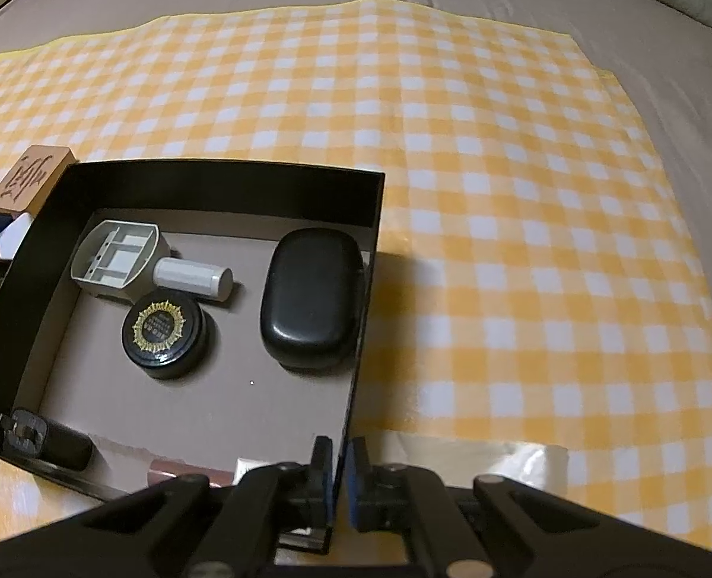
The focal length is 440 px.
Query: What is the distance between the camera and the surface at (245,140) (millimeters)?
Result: I'd estimate 327 mm.
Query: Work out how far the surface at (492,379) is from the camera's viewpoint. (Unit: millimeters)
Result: Its depth is about 233 mm.
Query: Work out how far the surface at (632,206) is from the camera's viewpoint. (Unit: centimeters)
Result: About 30.8 cm from the camera.
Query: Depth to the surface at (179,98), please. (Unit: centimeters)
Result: 36.5 cm.
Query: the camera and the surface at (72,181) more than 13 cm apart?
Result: yes
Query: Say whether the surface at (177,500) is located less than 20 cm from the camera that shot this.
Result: yes
